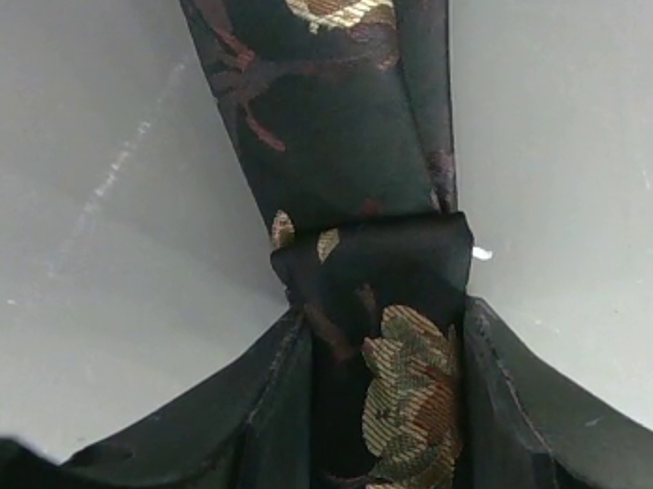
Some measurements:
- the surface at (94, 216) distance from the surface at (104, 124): 1.9cm
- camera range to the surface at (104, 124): 13.0cm
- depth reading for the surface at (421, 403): 12.7cm
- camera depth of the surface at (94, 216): 14.0cm
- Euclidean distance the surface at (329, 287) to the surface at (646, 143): 6.4cm
